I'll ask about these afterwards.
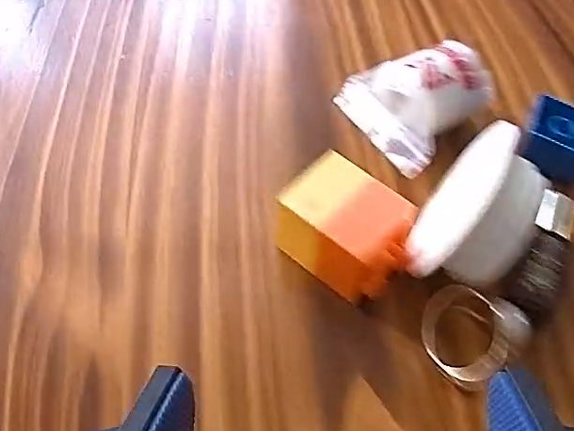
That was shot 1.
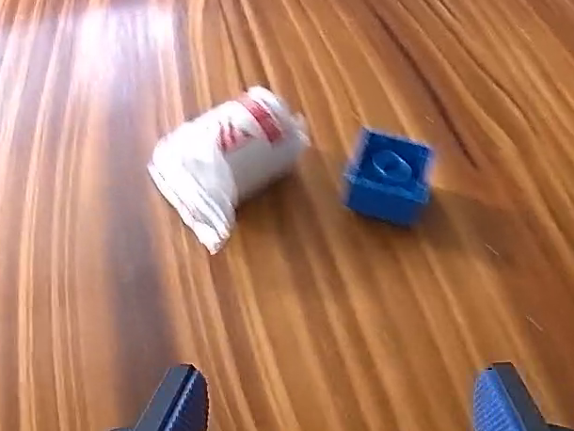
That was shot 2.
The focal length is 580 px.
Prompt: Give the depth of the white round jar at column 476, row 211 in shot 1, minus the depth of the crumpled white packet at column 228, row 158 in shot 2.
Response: -0.040 metres.

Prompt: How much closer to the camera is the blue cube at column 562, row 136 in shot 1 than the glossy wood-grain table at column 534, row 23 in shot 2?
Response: 0.114 metres.

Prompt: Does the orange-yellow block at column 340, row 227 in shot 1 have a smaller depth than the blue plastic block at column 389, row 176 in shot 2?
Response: Yes.

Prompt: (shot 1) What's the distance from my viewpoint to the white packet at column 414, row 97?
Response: Approx. 0.238 metres.

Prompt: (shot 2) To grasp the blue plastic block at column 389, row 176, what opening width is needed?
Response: Approx. 0.037 metres.

